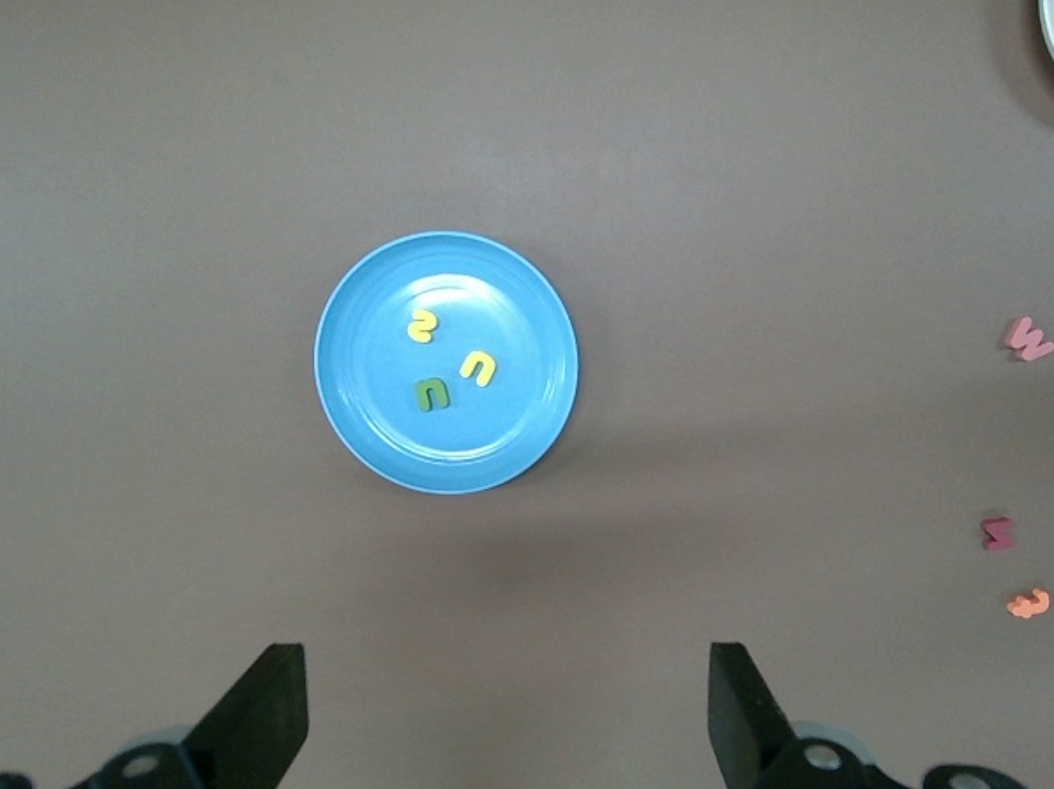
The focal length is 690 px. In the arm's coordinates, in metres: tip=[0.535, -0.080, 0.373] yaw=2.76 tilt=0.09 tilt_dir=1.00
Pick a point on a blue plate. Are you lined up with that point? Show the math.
Blue plate: pixel (447, 352)
Spot straight below the gripper: (547, 397)
Offset right in the picture ≈ -0.076 m
Offset up in the picture ≈ 0.035 m
Picture right, in the arm's axes = (cos(yaw), sin(yaw)) = (cos(2.76), sin(2.76)) = (-0.928, 0.372)
Picture up, in the arm's axes = (-sin(yaw), cos(yaw)) = (-0.372, -0.928)
Move = offset right · picture right + offset up · picture up = -0.076 · (-0.928, 0.372) + 0.035 · (-0.372, -0.928) = (0.058, -0.061) m
New position = tip + move = (0.535, -0.080) + (0.058, -0.061) = (0.593, -0.141) m
Length of the move = √(0.058² + (-0.061)²) = 0.084 m
Lined up (within 0.02 m)? 0.084 ≥ 0.02, so no
